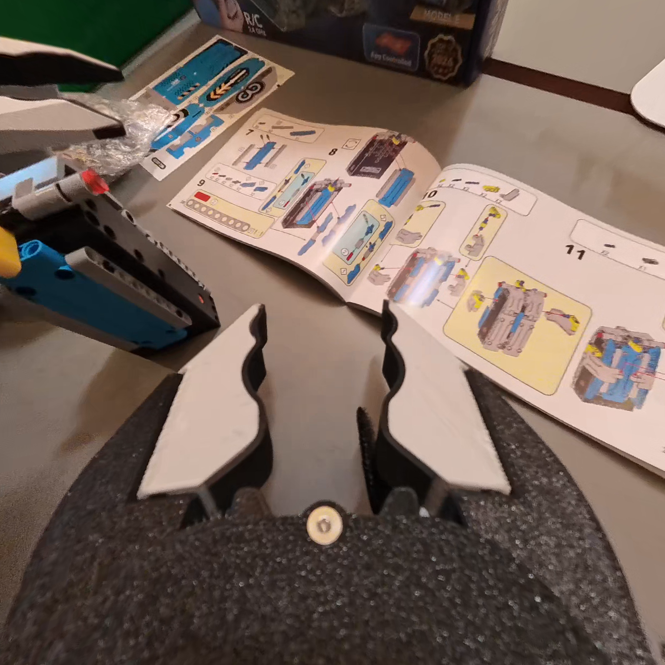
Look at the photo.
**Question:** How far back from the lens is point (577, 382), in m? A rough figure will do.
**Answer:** 0.16 m.

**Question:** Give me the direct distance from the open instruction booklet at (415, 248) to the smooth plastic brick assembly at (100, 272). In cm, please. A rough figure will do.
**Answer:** 16 cm.

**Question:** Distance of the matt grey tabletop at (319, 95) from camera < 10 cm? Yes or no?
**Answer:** No.

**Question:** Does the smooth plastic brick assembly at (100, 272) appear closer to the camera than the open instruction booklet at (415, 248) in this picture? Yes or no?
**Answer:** Yes.

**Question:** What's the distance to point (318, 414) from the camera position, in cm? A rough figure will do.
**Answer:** 17 cm.

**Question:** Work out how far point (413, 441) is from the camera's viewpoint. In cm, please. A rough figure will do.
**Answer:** 7 cm.

